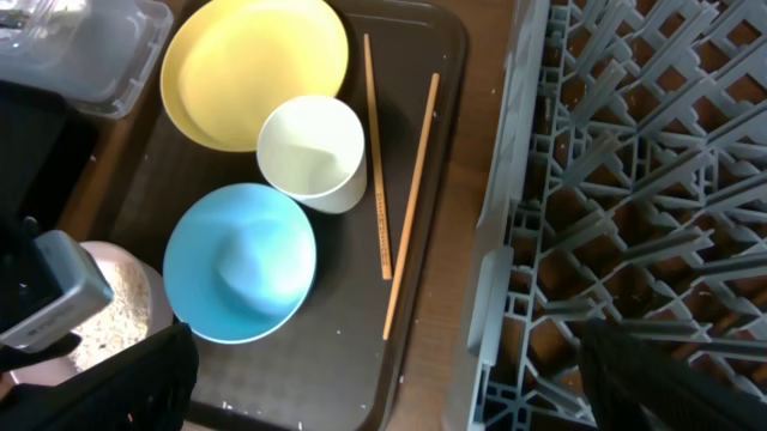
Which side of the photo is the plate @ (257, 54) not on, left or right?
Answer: right
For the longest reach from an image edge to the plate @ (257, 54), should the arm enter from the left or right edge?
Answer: right
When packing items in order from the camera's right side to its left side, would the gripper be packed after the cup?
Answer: no
